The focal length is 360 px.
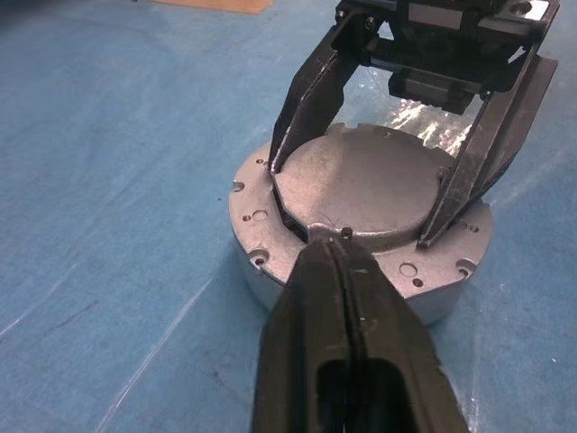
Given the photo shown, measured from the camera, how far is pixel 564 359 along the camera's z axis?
121mm

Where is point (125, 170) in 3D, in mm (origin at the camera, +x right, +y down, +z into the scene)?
(-92, -29, 197)

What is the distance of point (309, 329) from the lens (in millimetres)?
62

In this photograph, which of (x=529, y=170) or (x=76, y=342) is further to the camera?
(x=529, y=170)

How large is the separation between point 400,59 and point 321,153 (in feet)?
0.195

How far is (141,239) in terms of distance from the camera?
0.164 m

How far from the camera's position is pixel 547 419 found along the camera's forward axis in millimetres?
109

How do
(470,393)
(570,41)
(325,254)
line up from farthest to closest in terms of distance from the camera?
(570,41)
(470,393)
(325,254)

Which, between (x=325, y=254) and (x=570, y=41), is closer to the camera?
(x=325, y=254)

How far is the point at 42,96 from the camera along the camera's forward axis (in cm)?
25.0

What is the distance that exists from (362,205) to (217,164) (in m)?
0.104

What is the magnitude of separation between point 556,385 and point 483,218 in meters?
0.059

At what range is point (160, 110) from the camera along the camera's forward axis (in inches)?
9.23

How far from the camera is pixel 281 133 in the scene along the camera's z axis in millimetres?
136

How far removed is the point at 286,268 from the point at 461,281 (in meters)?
0.054

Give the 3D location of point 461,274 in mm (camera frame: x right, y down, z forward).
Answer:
(53, 17, 108)

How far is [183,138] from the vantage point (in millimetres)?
215

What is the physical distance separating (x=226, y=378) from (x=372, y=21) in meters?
0.150

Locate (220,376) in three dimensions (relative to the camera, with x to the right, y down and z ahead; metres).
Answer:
(-0.024, 0.054, 0.122)

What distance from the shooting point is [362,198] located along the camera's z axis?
0.123 m

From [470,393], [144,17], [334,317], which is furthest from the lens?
[144,17]

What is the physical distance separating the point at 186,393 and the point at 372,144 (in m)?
0.114

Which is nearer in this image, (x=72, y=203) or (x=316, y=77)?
(x=316, y=77)
